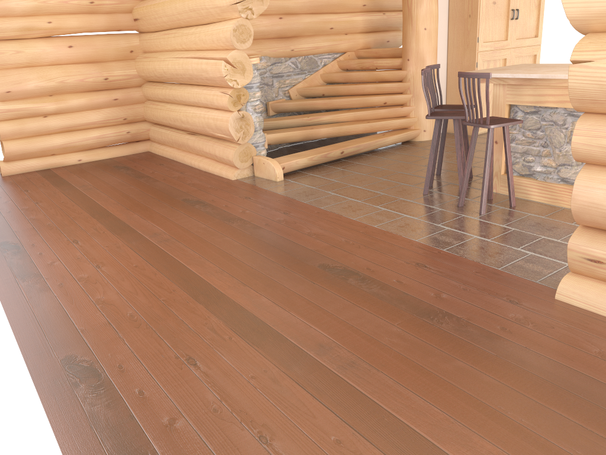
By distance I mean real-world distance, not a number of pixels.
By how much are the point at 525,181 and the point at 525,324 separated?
2614 mm

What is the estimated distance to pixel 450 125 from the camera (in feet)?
29.7

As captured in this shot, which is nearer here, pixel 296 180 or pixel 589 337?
pixel 589 337

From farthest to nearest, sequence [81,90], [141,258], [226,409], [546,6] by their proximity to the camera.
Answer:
[546,6], [81,90], [141,258], [226,409]

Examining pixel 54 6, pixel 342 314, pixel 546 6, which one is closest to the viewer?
pixel 342 314

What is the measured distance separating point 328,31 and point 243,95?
2.76 metres

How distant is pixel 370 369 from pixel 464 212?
2.77m

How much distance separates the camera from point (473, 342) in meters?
3.03

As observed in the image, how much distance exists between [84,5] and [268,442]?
311 inches

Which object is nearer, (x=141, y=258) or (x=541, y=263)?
(x=541, y=263)

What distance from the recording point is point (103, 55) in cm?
852

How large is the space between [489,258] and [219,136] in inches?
165

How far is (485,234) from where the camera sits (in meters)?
4.58

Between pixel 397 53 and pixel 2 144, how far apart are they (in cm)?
647

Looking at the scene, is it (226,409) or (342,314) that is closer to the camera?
(226,409)

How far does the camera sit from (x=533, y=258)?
13.3 ft

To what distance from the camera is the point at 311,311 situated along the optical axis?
11.5 feet

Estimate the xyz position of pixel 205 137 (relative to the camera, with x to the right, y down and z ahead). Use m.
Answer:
(-1.42, -1.32, 7.65)

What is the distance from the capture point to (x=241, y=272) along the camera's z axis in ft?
13.6

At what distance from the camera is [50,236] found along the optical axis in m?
5.29

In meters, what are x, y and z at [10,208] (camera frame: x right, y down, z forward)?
(-3.53, -0.23, 6.34)

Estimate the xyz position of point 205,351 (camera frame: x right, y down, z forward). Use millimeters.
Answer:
(-580, 735, 3125)

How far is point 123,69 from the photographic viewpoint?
341 inches
